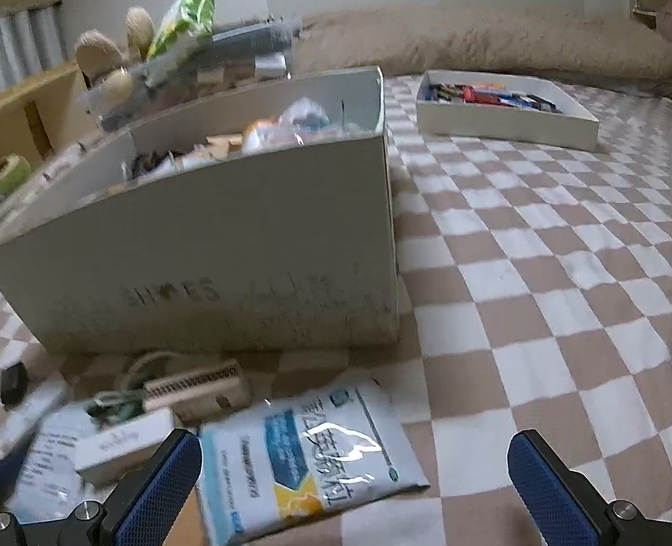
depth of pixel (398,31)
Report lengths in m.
Approx. 0.833 meters.
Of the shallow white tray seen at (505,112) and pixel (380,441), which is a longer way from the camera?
The shallow white tray seen at (505,112).
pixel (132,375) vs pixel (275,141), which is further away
Pixel (275,141).
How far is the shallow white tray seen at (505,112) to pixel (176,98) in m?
Approx. 0.477 meters.
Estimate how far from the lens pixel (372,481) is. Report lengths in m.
Approx. 0.122 meters.
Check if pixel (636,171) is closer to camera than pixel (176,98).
Yes.
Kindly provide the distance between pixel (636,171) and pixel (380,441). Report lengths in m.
Approx. 0.483 meters.
